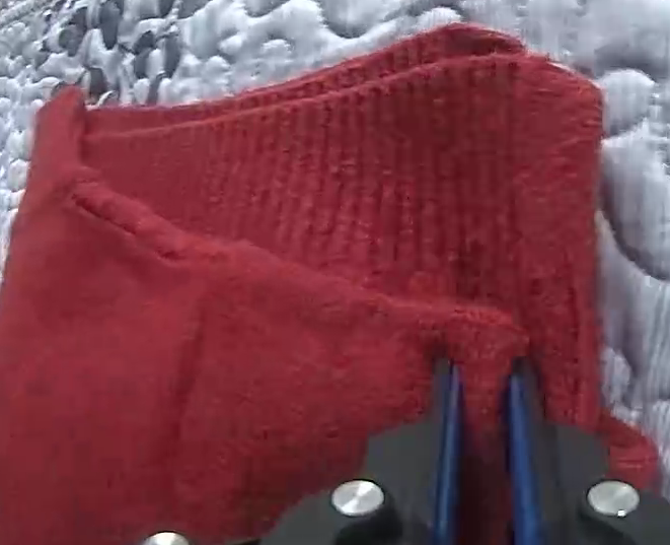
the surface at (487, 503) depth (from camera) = 11.5 centimeters.
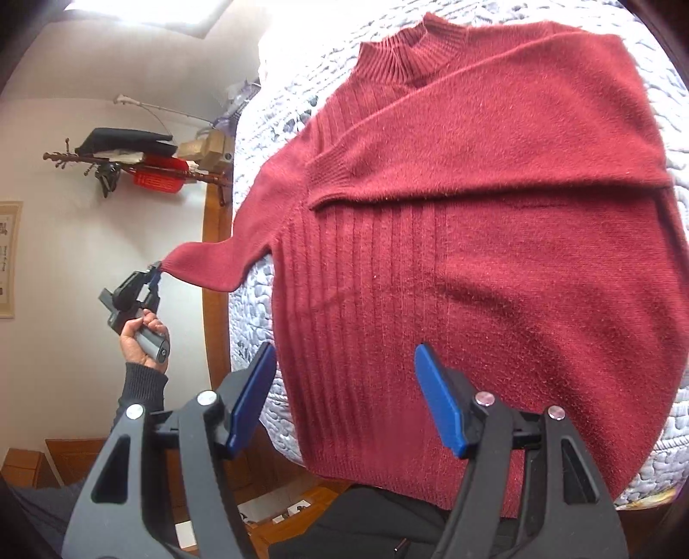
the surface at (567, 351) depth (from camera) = 14.8 centimeters.
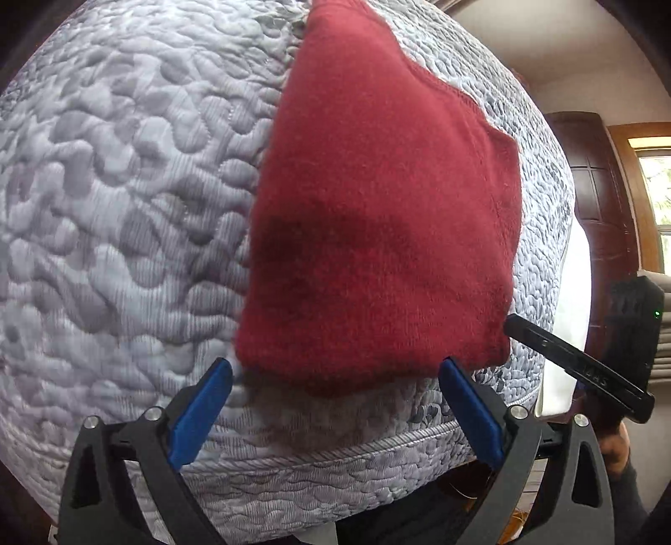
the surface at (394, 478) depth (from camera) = 20.6 centimeters.
